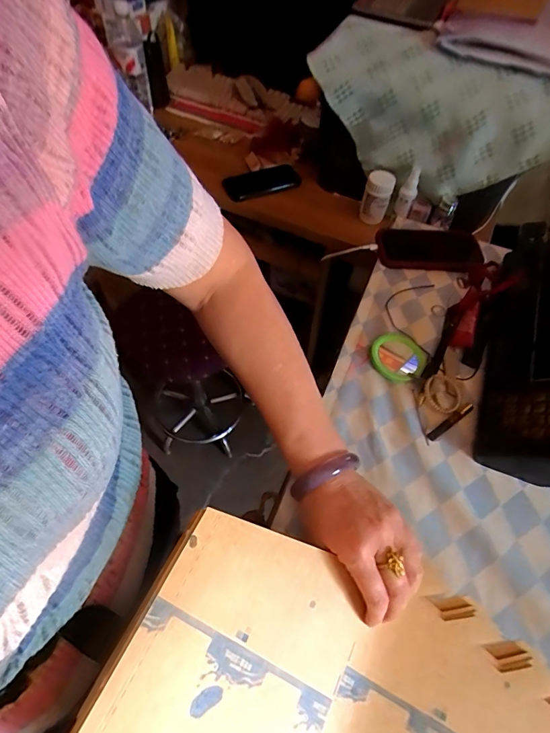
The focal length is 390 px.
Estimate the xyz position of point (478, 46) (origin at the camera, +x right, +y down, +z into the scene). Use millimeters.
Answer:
(354, -557, 686)

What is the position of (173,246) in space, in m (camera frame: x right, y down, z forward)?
(-0.071, -0.084, 0.277)

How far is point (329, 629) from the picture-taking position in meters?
0.310

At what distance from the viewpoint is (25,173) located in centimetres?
16.4

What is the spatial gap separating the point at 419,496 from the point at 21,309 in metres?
0.380

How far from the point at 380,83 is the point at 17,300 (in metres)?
0.816

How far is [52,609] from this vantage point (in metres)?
0.239

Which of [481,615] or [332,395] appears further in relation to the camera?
[332,395]

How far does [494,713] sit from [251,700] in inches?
7.64

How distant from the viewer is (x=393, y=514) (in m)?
0.331

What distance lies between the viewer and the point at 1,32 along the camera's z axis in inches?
5.91

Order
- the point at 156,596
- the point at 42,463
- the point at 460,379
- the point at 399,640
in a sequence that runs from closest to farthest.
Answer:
the point at 42,463 < the point at 156,596 < the point at 399,640 < the point at 460,379

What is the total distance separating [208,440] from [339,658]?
3.296 feet

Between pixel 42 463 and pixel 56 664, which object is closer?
pixel 42 463

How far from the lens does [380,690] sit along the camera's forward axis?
1.014 feet

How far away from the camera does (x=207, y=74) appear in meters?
1.214

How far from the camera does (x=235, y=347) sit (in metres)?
0.356

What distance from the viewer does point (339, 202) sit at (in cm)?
90.9

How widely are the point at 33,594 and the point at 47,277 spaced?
161 millimetres

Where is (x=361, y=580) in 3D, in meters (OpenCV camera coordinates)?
(0.066, 0.163, 0.302)

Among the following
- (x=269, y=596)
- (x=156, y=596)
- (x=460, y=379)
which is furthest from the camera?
(x=460, y=379)

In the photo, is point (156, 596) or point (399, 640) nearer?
point (156, 596)

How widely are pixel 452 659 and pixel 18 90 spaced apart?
0.461 metres
